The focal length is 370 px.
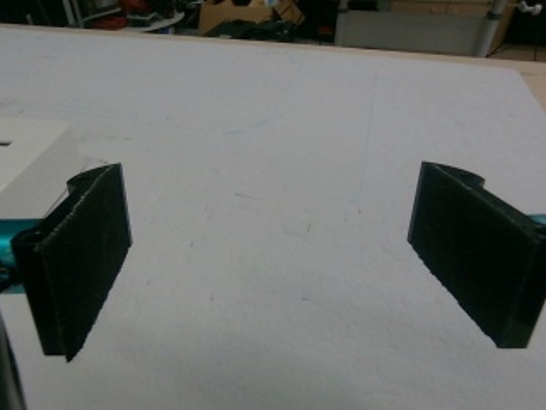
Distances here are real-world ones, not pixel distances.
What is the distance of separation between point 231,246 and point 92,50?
36.3cm

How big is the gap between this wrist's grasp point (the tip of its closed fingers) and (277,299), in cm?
5.1

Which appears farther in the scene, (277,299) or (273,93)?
(273,93)

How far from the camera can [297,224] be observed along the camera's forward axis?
188mm

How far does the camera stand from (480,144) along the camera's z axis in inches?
10.04

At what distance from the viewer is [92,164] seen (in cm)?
22.6

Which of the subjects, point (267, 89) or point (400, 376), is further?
point (267, 89)

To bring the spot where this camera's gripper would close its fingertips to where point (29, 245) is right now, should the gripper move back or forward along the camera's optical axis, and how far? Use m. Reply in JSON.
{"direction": "back", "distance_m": 0.049}

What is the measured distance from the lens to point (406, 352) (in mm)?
138

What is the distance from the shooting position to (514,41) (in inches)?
82.25

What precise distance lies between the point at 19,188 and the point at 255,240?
0.376 ft

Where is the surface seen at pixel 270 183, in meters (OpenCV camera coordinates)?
(-0.002, -0.012, 0.215)

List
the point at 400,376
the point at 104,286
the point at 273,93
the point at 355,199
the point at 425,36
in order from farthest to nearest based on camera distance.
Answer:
the point at 425,36, the point at 273,93, the point at 355,199, the point at 400,376, the point at 104,286

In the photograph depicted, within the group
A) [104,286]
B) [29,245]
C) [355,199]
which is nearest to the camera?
[29,245]

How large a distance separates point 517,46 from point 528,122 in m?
2.269

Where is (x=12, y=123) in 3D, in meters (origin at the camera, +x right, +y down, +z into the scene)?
(-0.152, -0.047, 0.203)

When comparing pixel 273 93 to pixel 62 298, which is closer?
pixel 62 298

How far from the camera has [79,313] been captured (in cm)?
7.5

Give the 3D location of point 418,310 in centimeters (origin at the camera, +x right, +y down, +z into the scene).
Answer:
(5.7, 4.2, 15.2)

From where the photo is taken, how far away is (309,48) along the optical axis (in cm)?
41.7

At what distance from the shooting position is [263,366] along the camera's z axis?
0.428ft

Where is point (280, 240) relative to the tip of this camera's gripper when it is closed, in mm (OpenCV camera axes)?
(5, 10, 67)

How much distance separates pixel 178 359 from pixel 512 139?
9.99 inches

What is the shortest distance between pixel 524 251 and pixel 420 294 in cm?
9.0

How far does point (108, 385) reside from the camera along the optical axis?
122 mm

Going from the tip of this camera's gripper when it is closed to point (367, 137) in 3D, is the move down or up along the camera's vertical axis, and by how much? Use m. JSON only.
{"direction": "up", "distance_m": 0.052}

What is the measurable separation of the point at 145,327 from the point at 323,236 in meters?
0.091
